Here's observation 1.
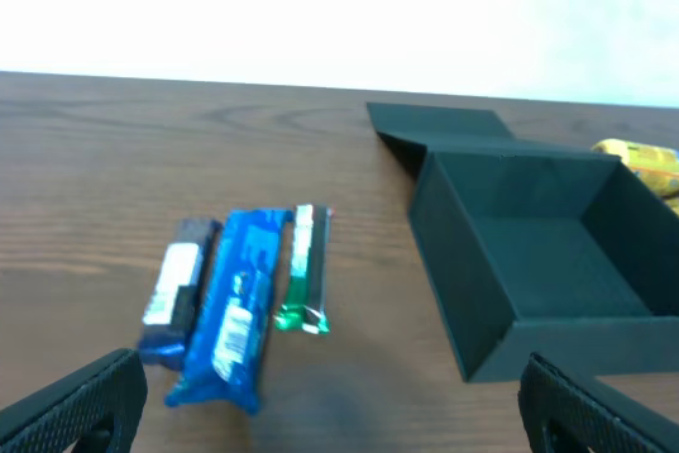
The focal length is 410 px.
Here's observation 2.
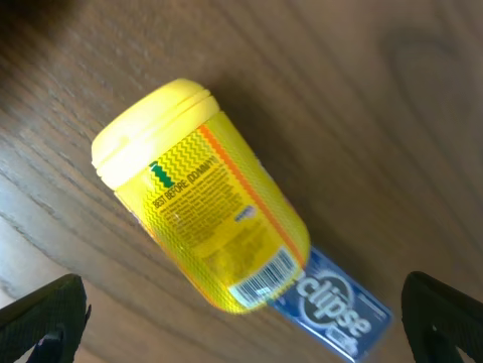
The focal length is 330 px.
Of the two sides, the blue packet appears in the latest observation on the right.
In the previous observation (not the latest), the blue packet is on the left.
